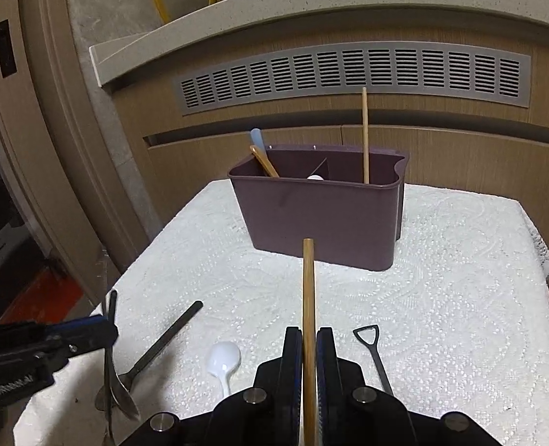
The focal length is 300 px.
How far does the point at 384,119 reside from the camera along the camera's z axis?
1.369 ft

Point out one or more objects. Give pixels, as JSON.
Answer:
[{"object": "chopstick", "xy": [308, 317]}]

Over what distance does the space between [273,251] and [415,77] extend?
0.310 meters

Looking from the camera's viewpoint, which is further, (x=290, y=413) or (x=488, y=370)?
(x=488, y=370)

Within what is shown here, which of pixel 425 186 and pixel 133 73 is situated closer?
pixel 425 186

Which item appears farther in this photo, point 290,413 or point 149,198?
point 149,198

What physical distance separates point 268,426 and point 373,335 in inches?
8.16

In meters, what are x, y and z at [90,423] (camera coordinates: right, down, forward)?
(-0.196, 0.192, 0.211)

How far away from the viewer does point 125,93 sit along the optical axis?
572 millimetres

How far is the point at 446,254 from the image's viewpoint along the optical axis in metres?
0.301

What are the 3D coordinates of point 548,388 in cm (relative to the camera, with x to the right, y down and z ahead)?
(22.1, 12.9, 13.9)

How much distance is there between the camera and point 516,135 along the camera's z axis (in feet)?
1.070

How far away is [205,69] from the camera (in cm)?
47.6

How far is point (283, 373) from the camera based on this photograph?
0.080m

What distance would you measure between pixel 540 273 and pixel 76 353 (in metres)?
0.438

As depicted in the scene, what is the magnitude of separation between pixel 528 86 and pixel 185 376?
547 millimetres

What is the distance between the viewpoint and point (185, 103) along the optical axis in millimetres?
533

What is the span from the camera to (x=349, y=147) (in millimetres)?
333
